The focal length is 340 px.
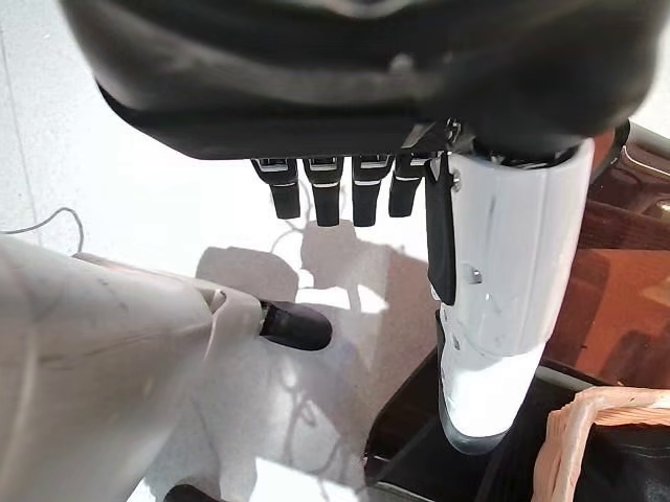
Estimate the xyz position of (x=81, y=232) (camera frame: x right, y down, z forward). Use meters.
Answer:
(-0.412, -0.021, 0.530)

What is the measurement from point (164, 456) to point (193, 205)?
1.230ft

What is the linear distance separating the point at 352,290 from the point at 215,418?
27.9 cm

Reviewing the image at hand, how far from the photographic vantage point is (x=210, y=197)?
554 mm

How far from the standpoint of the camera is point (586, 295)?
0.494m

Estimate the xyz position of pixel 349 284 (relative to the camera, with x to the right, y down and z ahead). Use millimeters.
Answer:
(8, 64, 549)

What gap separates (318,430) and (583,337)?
1.353 feet

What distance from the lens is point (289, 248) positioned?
1.805 ft

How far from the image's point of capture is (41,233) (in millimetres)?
527

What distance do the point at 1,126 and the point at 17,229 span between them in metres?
0.184

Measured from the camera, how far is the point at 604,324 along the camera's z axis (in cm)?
48.7

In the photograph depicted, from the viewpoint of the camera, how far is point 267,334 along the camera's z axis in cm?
48.4

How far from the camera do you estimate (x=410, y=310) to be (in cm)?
55.2

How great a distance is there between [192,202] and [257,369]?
11.24 inches

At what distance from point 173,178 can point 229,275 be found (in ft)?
0.613

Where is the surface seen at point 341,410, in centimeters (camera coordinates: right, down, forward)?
(-0.3, 25.1, 51.5)

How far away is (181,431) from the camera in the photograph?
49.5 centimetres

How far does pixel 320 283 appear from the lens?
54.5 centimetres
